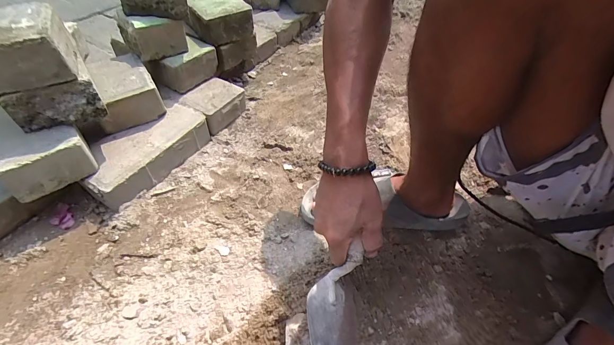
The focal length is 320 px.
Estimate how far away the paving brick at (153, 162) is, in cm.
56.8
